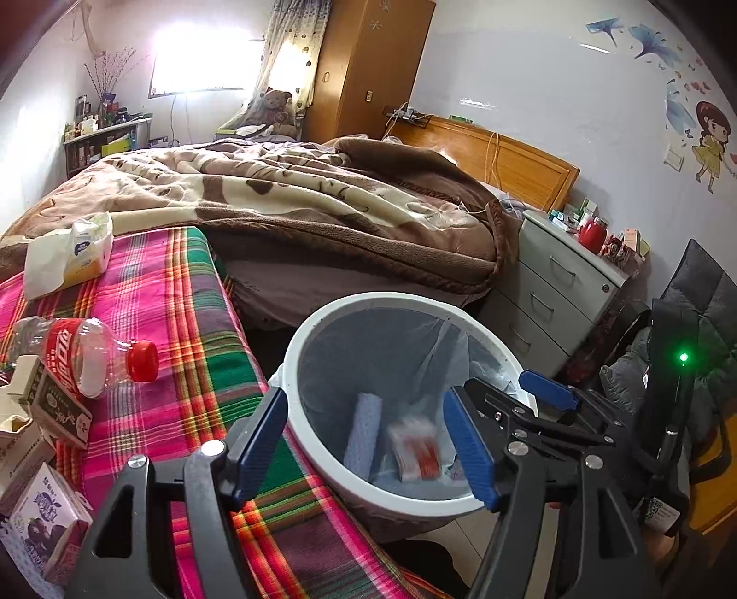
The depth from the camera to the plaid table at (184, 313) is 23cm.
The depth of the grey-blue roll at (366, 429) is 30cm.
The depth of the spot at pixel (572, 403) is 17cm.
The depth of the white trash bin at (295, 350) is 23cm.
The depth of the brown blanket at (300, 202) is 61cm.
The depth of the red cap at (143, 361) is 15cm.
